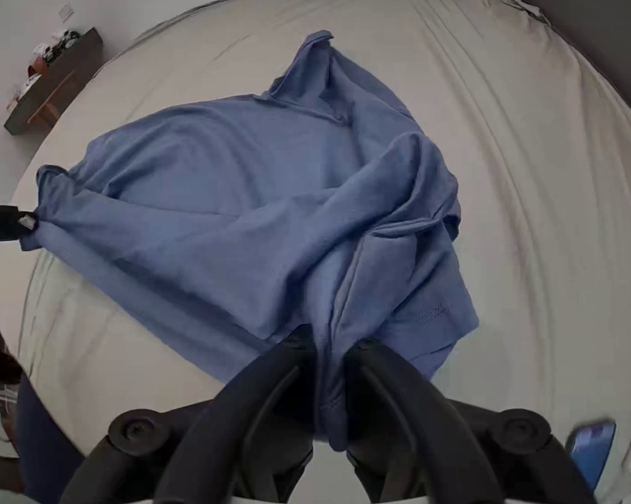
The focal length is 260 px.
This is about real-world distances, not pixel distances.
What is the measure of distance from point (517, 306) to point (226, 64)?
22.69 inches

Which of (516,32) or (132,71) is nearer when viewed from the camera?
(516,32)

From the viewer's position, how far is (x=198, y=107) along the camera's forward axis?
304 millimetres

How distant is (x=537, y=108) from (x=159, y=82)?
0.738 m

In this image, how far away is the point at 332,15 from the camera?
1.359 ft

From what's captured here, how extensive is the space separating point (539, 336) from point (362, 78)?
34.1 cm

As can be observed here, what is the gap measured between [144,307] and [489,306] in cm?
31.4

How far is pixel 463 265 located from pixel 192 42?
2.689ft

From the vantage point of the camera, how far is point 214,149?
0.887 ft

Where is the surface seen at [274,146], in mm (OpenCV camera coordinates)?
(-44, -111, 253)

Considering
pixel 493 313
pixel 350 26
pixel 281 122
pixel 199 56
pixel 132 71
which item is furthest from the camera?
pixel 132 71

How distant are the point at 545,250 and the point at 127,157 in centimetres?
55.4

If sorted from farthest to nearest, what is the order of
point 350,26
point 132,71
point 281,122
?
point 132,71, point 350,26, point 281,122

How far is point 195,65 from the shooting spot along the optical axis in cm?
41.7

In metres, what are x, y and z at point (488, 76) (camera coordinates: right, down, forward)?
(0.264, -0.262, 0.266)

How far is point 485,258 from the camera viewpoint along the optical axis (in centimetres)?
18.6

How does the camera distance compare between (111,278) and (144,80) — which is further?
(144,80)

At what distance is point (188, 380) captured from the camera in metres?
0.195

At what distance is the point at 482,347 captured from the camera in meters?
0.163

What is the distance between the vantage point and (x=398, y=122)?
0.226 meters

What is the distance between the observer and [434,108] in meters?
0.254

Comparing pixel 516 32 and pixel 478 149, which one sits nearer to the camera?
pixel 478 149

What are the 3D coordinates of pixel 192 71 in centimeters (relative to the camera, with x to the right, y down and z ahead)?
(-26.8, -37.1, 40.8)
